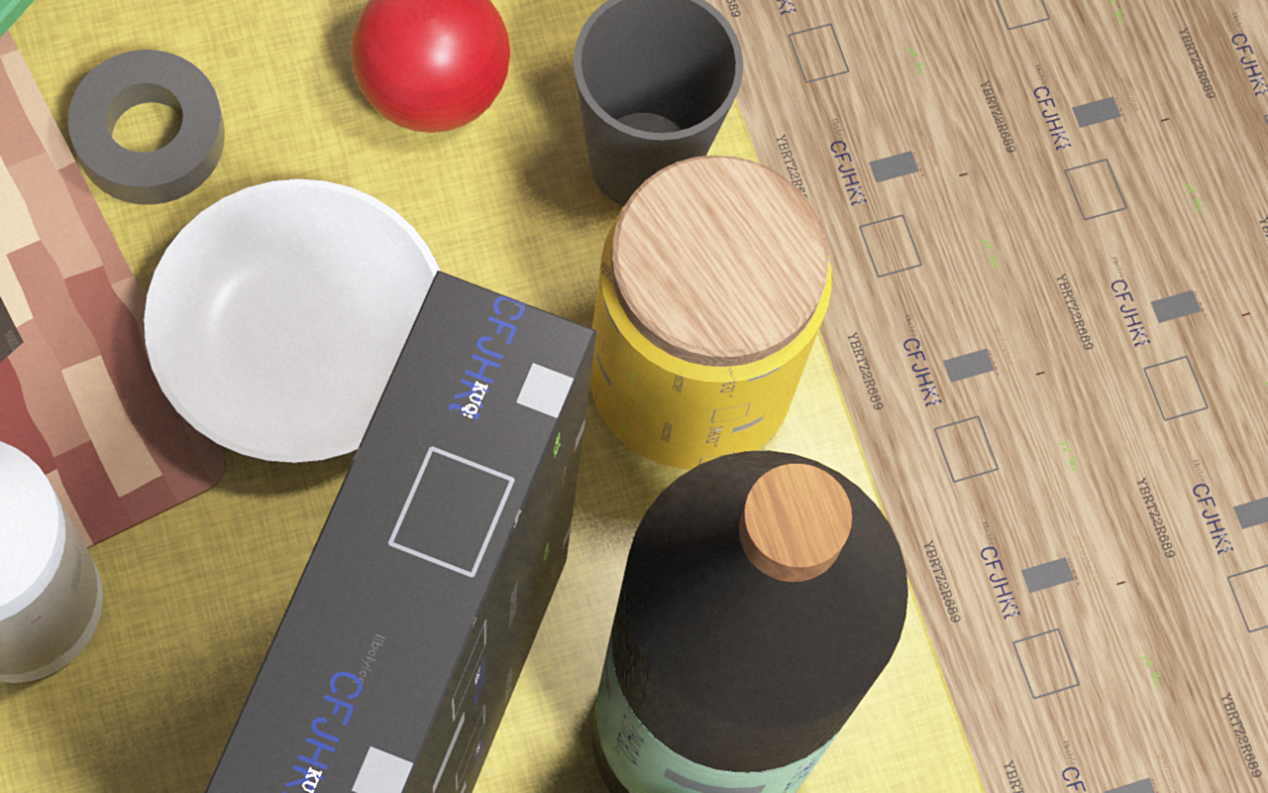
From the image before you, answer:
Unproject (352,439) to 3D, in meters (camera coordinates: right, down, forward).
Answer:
(-0.113, 0.017, 0.983)

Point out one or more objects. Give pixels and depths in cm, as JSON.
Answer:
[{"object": "cup", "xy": [653, 86], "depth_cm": 104.0}]

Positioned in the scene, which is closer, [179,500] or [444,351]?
[444,351]

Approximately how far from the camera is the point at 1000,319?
206.4 cm

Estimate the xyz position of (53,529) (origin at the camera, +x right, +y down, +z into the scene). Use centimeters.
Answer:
(-20.6, 4.7, 87.1)

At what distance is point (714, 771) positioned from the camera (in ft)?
2.686

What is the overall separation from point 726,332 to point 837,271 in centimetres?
119.2

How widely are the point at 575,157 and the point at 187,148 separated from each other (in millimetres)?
164

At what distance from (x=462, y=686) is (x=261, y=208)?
1.087 feet

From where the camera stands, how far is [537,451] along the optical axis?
72.8 centimetres

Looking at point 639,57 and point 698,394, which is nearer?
point 698,394

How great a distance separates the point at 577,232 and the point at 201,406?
176mm

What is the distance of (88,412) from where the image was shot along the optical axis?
39.44 inches

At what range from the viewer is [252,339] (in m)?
1.012

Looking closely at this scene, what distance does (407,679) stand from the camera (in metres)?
0.704

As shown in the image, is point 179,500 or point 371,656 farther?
point 179,500

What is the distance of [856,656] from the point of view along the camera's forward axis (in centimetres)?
73.5

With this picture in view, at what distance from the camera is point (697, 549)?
722 millimetres
